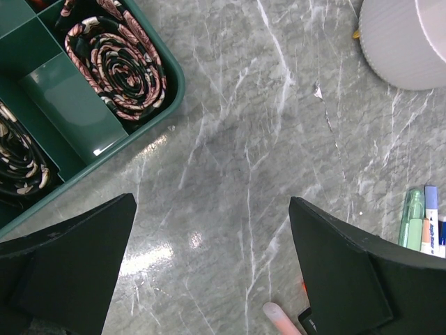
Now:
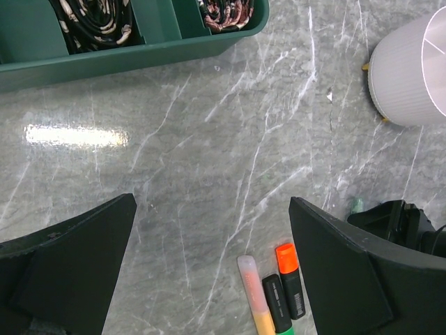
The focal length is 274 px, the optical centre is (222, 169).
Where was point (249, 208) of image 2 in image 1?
[259, 254]
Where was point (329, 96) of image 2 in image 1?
[317, 94]
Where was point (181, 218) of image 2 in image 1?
[191, 290]
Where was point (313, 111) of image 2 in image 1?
[302, 120]
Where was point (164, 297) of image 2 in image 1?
out of view
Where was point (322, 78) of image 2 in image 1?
[301, 76]
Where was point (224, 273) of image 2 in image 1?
[253, 324]
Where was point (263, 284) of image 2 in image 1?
[299, 323]
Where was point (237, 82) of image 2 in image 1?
[199, 132]
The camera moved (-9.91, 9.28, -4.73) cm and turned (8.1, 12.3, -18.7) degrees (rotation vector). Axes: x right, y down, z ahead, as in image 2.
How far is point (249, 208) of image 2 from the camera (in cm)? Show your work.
Same point in image 1: (259, 254)
Lens distortion: small
Without the rotation = (259, 254) rotated by (-8.1, -12.3, 18.7) degrees = (164, 297)
Parallax in y = 297 - 208 = 89 px
Pixels from centre = 297 - 169 = 128 px
Depth = (focal length × move down - pixels from centre × move ahead) / parallax = (274 × 9.28 - 128 × (-4.73)) / 89 = (2542.72 - (-605.44)) / 89 = 3148.16 / 89 = 35.4 cm
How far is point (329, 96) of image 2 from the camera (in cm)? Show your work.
Same point in image 1: (317, 94)
Lens distortion: small
Without the rotation = (317, 94) rotated by (-8.1, -12.3, 18.7) degrees = (266, 159)
Parallax in x = 266 - 329 = -63 px
Pixels from centre = 266 - 222 = 44 px
Depth = (focal length × move right - pixels from centre × move ahead) / parallax = (274 × (-9.91) - 44 × (-4.73)) / (-63) = (-2715.34 - (-208.12)) / (-63) = -2507.22 / (-63) = 39.8 cm
